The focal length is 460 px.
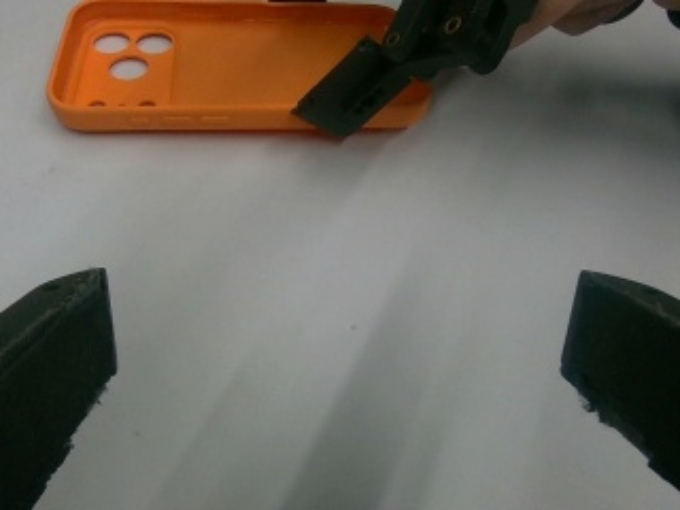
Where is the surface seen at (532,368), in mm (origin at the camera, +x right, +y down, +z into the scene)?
(65, 39, 163)

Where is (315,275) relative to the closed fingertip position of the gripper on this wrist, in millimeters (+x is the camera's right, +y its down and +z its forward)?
(-8, 0, 50)

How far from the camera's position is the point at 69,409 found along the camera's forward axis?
6.8 cm

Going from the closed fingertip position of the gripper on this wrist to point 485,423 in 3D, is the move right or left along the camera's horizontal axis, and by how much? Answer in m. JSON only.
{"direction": "right", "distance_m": 0.047}

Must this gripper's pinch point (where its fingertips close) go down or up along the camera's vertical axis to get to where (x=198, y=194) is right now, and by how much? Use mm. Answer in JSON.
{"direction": "up", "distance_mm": 31}

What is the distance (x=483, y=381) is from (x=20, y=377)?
136 mm

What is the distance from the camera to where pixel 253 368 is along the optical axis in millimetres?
142

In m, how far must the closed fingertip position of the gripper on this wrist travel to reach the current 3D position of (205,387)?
0.056

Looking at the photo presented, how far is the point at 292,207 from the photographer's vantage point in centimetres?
17.7

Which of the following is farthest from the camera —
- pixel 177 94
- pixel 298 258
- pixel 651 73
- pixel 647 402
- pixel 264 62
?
pixel 651 73

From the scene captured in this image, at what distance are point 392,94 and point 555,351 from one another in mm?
108

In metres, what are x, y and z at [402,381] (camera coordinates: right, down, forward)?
(0.020, 0.041, 0.151)

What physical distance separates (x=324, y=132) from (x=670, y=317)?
0.500 ft

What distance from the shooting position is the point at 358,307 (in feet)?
0.529

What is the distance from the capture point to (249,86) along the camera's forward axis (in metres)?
0.204

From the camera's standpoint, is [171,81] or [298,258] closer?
[298,258]

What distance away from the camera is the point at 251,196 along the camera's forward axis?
0.176 metres

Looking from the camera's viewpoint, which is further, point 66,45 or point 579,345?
point 66,45

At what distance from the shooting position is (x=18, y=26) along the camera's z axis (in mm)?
200

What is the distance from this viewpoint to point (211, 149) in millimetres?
184

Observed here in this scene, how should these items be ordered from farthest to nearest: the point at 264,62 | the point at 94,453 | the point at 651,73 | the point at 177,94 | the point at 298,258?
1. the point at 651,73
2. the point at 264,62
3. the point at 177,94
4. the point at 298,258
5. the point at 94,453

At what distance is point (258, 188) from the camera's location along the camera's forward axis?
179 mm

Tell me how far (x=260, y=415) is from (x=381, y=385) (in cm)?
3.9

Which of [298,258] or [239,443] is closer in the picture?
[239,443]

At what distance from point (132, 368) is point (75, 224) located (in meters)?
0.059

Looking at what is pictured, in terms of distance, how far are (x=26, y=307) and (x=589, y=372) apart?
0.318 feet

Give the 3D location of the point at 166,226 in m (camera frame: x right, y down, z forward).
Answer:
(-0.063, -0.010, 0.162)
